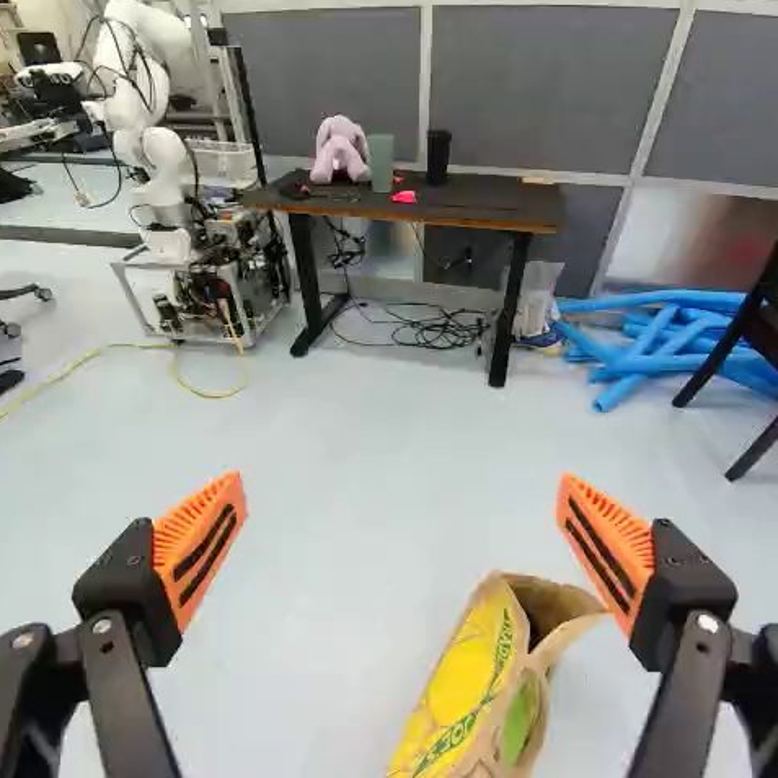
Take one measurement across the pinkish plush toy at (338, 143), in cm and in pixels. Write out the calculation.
Physical span ≈ 19.9 cm
Opposite edges: (337, 114), (339, 170)
Span in the image = √((339 − 337)² + (170 − 114)²) = 56 px
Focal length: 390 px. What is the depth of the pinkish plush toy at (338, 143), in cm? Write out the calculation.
Distance = focal length × physical span / span in the image = 390 × 19.9 / 56 = 138.6 cm
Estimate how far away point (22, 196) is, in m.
3.571
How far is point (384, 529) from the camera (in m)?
1.096
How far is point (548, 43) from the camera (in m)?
1.375
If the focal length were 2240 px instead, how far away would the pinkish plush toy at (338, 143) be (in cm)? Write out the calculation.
Distance = focal length × physical span / span in the image = 2240 × 19.9 / 56 = 796.0 cm
